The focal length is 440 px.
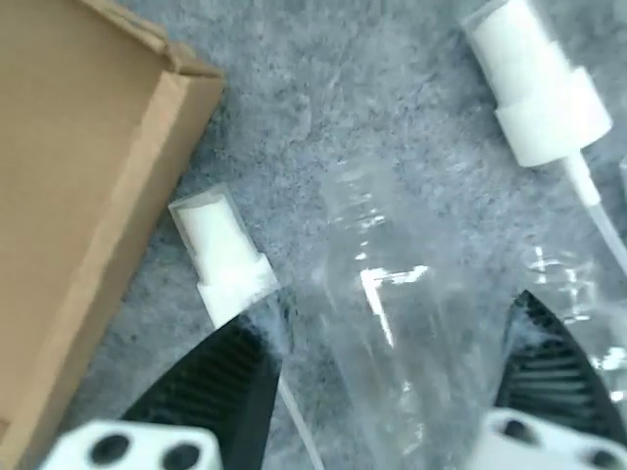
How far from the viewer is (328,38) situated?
12.1cm

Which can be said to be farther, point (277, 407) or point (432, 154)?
point (277, 407)

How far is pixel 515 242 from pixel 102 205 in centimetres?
12.7

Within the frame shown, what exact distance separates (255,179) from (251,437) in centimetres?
7.2

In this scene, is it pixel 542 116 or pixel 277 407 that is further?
pixel 277 407

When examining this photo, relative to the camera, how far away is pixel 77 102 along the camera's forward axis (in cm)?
12.6

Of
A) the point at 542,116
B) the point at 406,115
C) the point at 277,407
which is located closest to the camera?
the point at 542,116

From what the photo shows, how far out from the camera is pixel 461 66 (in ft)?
0.397

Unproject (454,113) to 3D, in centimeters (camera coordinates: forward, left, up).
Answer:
(12.5, -4.0, 3.4)

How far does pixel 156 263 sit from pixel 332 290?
5.8 centimetres

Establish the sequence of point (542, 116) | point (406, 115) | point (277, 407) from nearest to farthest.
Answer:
point (542, 116) → point (406, 115) → point (277, 407)

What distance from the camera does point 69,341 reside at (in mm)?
104

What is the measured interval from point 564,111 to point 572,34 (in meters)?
0.030

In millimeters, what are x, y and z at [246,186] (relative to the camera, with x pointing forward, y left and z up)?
(134, 20, 14)

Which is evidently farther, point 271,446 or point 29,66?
point 271,446

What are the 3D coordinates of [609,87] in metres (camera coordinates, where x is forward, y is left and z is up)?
(0.121, -0.081, 0.040)

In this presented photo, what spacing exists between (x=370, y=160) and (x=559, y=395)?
7.7 cm

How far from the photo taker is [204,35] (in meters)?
0.122

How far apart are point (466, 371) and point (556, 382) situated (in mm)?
73

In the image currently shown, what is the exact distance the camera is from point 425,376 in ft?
0.499

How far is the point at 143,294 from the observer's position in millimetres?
147

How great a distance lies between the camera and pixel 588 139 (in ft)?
0.343

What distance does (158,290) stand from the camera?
14.6 cm
